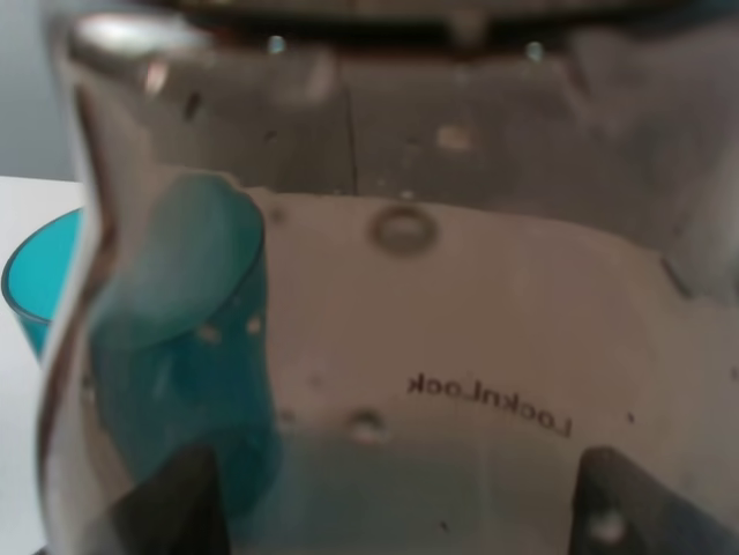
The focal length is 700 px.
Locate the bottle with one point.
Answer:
[462,346]

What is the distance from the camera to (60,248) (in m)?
0.22

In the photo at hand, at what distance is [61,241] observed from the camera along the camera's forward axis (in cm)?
22.4
